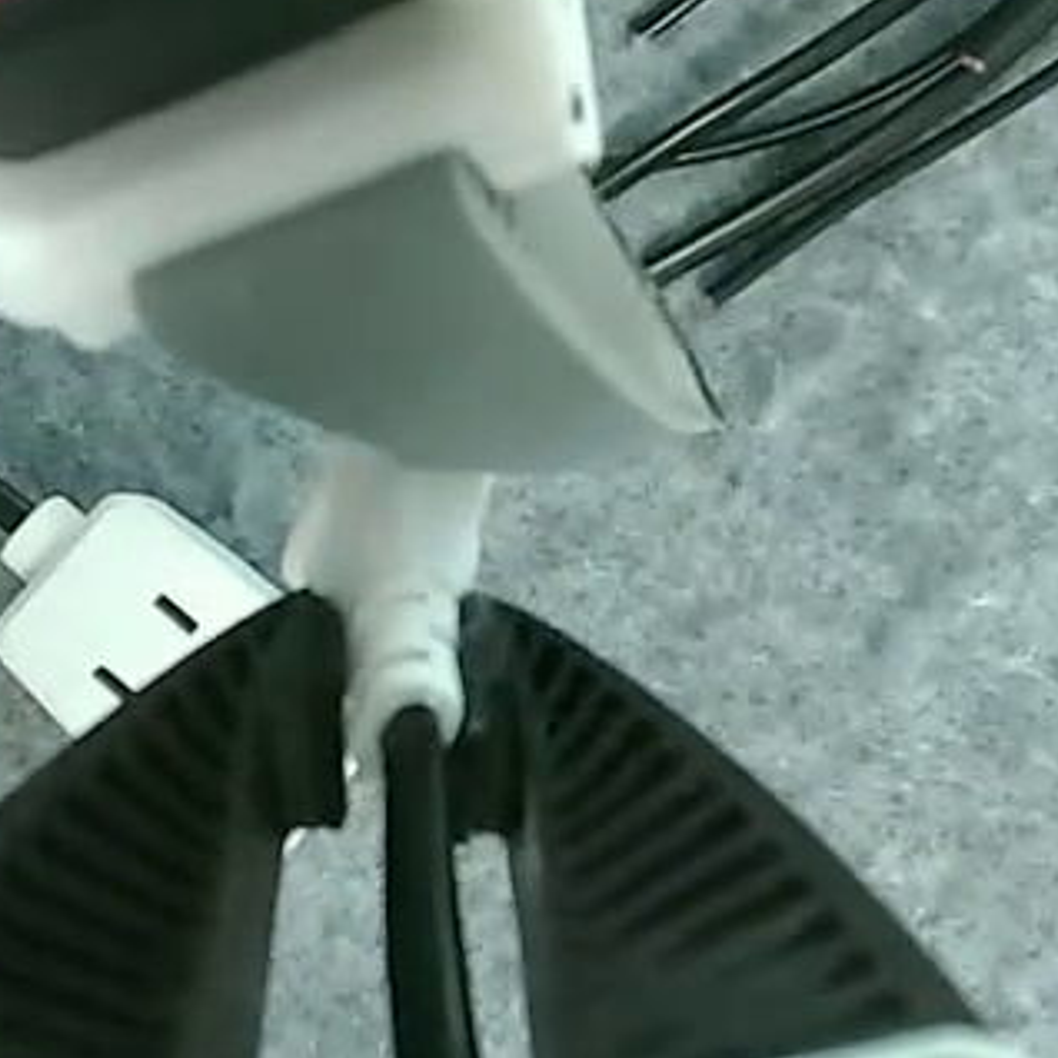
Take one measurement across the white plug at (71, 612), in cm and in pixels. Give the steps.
True size ~ 3.0 cm
Endpoints: (2, 661), (196, 526)
Size in pixels = sqrt((196 - 2)**2 + (661 - 526)**2) = 236 px
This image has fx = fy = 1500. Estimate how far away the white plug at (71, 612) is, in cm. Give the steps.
Distance from the camera = focal length * true size / size in pixels = 1500 * 3.0 / 236 = 19.1 cm
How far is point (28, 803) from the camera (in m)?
0.10
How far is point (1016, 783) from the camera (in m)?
0.22
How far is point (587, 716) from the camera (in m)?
0.11
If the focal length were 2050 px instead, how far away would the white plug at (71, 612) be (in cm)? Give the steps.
Distance from the camera = focal length * true size / size in pixels = 2050 * 3.0 / 236 = 26.1 cm
